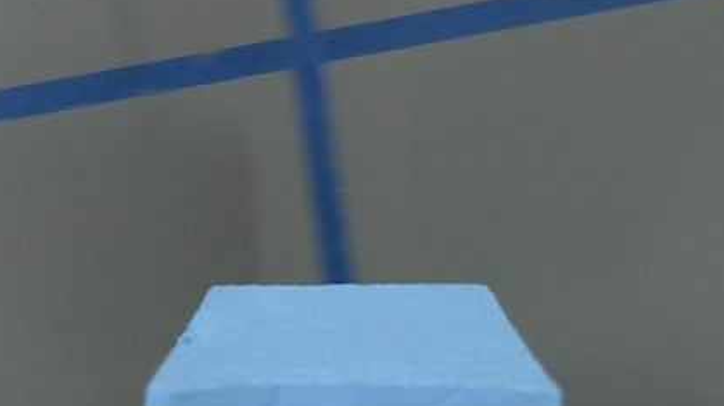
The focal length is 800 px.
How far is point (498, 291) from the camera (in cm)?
25.0
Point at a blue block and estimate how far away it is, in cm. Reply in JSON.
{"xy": [303, 399], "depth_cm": 11.7}
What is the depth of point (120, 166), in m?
0.25
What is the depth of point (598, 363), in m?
0.25
